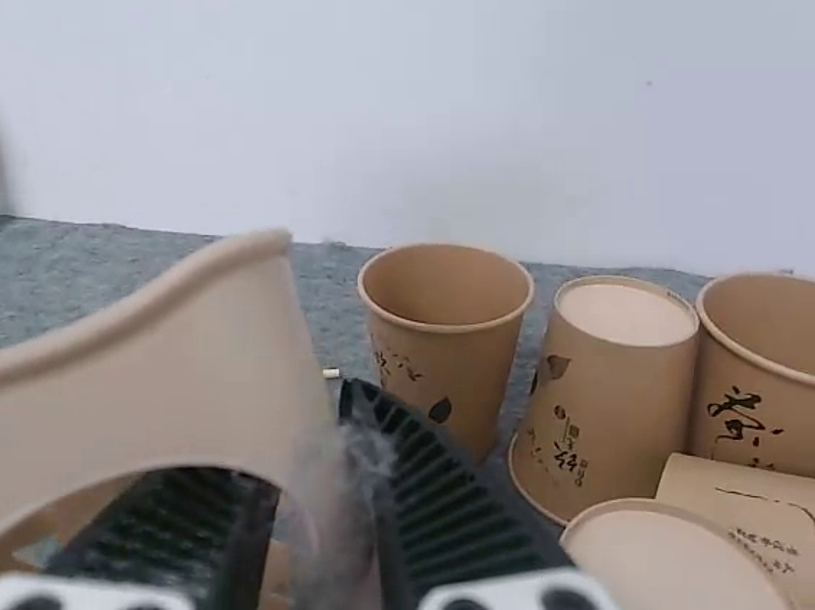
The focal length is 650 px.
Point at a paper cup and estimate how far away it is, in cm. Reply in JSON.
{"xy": [446, 303], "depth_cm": 31.2}
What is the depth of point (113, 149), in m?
0.510
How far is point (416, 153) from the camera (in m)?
0.460
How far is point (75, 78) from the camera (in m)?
0.486
